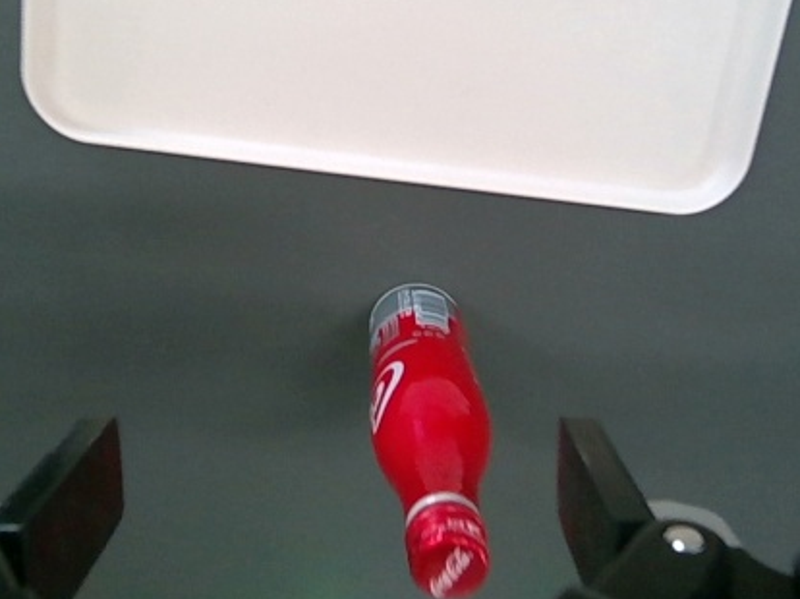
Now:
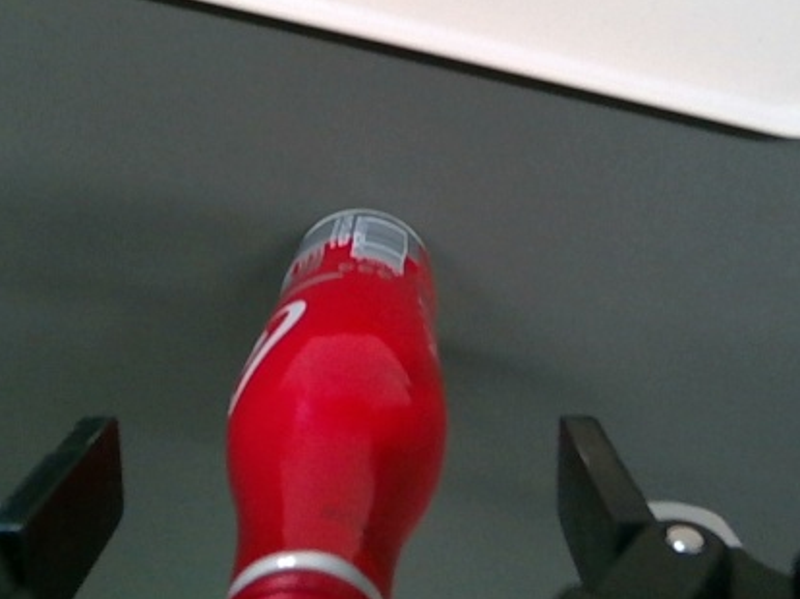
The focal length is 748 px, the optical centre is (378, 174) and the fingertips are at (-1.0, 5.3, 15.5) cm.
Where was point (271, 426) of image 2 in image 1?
[403, 437]
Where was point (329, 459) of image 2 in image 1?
[437, 450]
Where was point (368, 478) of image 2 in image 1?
[458, 457]
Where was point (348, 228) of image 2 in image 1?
[409, 302]
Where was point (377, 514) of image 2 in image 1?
[466, 474]
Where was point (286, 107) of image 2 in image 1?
[357, 225]
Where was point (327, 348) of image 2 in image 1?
[420, 389]
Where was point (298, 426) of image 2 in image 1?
[417, 435]
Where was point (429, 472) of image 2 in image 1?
[486, 451]
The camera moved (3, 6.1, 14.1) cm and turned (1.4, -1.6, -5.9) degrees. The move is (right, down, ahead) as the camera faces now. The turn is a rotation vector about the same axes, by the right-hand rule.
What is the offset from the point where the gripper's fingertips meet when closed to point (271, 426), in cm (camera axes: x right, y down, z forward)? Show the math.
In image 1: (403, 437)
Lens distortion: small
Without the rotation = (403, 437) rotated by (-1.4, 1.6, 5.9) degrees = (396, 460)
Shift in x = 396 - 271 = 125 px
Pixels from centre = 396 - 378 = 18 px
Depth = (focal length * move right - pixels from centre * move ahead) / shift = (748 * 3 - 18 * 14.1) / 125 = (2244 - 253.8) / 125 = 1990.2 / 125 = 15.9 cm
Right of the camera = (x - centre x) * depth / focal length = (271 - 378) * 15.9 / 748 = -2.3 cm
Down from the camera = (y - centre y) * depth / focal length = (426 - 174) * 15.9 / 748 = 5.4 cm
Offset = (right, down, depth) - fingertips = (-2.3, 5.4, 15.9) - (-1.0, 5.3, 15.5) = (-1.3, 0.1, 0.4) cm
Would the fingertips close on that exact spot? yes
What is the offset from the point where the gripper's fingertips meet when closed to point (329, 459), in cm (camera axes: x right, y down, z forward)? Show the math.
In image 1: (437, 450)
Lens distortion: small
Without the rotation = (437, 450) rotated by (-1.4, 1.6, 5.9) degrees = (429, 477)
Shift in x = 429 - 329 = 100 px
Pixels from centre = 429 - 378 = 51 px
Depth = (focal length * move right - pixels from centre * move ahead) / shift = (748 * 3 - 51 * 14.1) / 100 = (2244 - 719.1) / 100 = 1524.9 / 100 = 15.2 cm
Right of the camera = (x - centre x) * depth / focal length = (329 - 378) * 15.2 / 748 = -1.0 cm
Down from the camera = (y - centre y) * depth / focal length = (459 - 174) * 15.2 / 748 = 5.8 cm
Offset = (right, down, depth) - fingertips = (-1.0, 5.8, 15.2) - (-1.0, 5.3, 15.5) = (0.0, 0.5, -0.3) cm
Would the fingertips close on that exact spot? yes
